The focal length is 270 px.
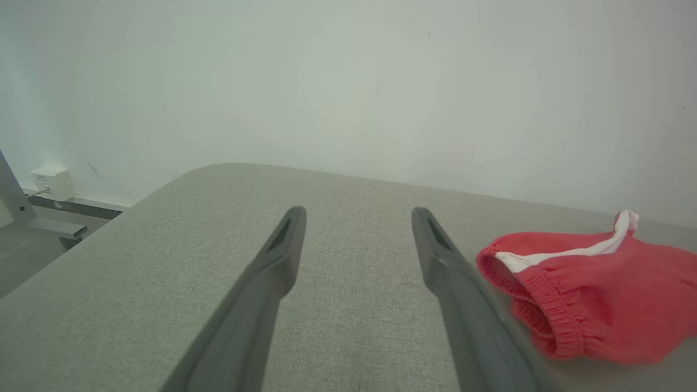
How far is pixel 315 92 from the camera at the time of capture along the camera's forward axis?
57.4cm

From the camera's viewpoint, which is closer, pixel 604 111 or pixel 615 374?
pixel 615 374

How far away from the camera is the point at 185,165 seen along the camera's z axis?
686 millimetres

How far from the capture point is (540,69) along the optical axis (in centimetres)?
51.4

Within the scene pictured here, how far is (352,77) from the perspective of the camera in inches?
21.84

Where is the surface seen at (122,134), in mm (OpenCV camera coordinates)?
(-589, -128, 663)

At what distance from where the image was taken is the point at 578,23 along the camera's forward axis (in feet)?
1.553

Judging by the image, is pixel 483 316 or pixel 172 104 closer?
pixel 483 316

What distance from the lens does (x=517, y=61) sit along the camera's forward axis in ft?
1.680

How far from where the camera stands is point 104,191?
0.754 meters

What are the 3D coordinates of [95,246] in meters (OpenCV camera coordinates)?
(-0.278, 0.069, 0.275)

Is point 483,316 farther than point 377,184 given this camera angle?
No

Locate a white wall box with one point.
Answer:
[52,182]

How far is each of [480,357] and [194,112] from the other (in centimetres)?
72.0

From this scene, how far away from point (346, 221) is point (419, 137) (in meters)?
0.347

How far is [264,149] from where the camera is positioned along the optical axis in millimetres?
645

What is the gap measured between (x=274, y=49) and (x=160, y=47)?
0.257 m

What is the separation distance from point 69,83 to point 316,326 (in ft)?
2.814
